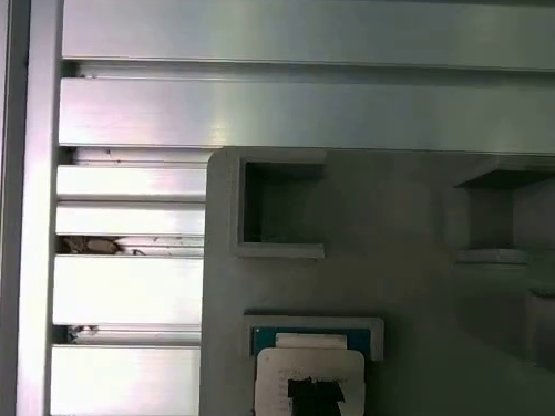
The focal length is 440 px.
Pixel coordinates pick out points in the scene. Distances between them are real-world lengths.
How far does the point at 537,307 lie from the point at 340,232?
91 mm

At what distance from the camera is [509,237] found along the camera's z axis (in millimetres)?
189

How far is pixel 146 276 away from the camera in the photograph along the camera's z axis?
19.4 centimetres

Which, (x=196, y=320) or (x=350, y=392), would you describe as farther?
(x=196, y=320)

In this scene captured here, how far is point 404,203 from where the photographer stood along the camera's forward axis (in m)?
0.190

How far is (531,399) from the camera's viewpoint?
183 millimetres

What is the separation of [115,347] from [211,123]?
0.108 m

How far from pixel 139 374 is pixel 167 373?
0.50 inches

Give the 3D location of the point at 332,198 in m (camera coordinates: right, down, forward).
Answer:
(0.024, -0.004, 0.191)

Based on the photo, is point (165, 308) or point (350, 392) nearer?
point (350, 392)

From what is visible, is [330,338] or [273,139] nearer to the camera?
[330,338]

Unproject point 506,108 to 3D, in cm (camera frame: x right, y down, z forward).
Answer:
(10.5, -4.5, 20.0)

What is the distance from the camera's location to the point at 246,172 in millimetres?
156

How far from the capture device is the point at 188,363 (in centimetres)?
19.0

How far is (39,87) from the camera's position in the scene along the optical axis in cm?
20.1

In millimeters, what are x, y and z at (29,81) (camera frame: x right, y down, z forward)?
(-112, -57, 202)

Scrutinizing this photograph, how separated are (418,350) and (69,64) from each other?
0.202 metres

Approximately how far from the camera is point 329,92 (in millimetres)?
200

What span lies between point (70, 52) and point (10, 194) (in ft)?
0.227

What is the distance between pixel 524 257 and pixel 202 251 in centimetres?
12.9

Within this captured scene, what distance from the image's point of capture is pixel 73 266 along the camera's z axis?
19.4 cm
